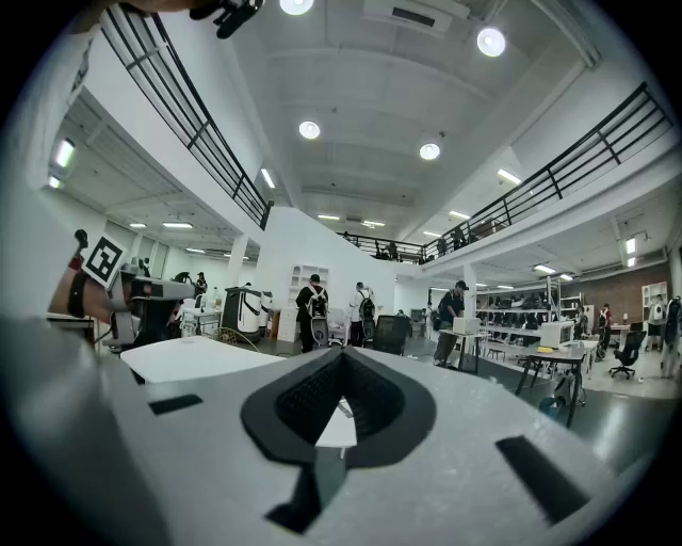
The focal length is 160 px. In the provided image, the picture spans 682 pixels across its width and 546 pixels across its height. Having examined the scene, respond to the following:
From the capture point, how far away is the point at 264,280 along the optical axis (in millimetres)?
4019

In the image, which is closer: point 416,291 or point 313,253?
point 313,253

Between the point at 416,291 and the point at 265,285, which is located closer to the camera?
the point at 265,285

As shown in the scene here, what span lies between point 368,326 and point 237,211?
12.778 feet

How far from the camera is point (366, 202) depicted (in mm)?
7254

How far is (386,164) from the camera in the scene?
5059 mm

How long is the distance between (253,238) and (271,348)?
277.5 cm

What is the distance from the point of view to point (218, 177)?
2.600 m

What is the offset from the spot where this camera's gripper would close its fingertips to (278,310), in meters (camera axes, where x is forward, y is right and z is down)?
(3.531, -1.564, 1.006)

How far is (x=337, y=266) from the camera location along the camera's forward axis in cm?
428.2

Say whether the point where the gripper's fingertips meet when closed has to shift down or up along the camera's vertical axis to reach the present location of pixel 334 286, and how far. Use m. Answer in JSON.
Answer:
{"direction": "down", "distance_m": 0.453}

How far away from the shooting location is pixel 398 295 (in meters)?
6.269

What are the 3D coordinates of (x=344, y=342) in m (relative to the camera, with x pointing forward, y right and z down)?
(3.632, 0.024, 1.823)

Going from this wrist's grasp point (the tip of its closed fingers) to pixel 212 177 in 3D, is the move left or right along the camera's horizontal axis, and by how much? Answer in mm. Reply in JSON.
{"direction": "left", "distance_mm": 2333}

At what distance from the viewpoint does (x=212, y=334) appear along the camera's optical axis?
8.930 feet

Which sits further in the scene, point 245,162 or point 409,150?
point 409,150

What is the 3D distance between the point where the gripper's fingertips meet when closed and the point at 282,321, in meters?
3.904

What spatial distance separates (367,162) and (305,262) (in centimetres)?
419.5

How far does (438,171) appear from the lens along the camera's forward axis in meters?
4.638

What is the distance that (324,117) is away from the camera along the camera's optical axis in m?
3.672

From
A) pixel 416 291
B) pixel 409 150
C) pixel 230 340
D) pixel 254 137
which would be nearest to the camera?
pixel 230 340

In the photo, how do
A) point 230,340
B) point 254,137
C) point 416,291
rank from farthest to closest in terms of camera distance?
1. point 416,291
2. point 254,137
3. point 230,340

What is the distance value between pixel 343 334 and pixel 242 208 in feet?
12.642

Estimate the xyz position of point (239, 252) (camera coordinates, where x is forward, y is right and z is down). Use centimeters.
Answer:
(339.6, -247.4, -35.0)

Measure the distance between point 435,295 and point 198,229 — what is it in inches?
359.95

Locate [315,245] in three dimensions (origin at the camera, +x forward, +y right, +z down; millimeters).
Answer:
(4340, -764, -584)

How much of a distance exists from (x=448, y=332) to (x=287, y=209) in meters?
5.020
